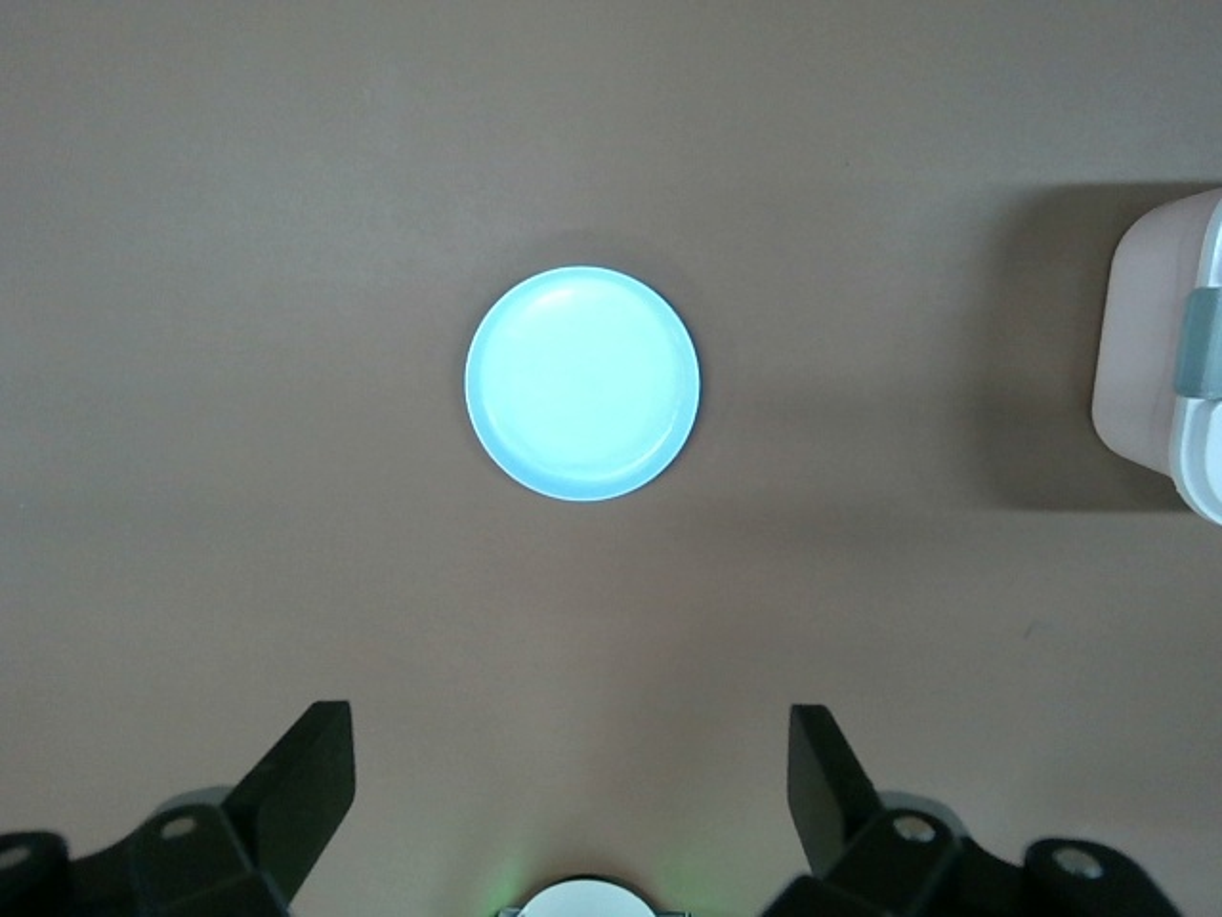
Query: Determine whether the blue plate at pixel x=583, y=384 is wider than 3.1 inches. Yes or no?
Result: Yes.
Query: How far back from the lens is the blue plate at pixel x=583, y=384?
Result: Relative to the camera, the blue plate at pixel x=583, y=384 sits at a depth of 23.6 inches.
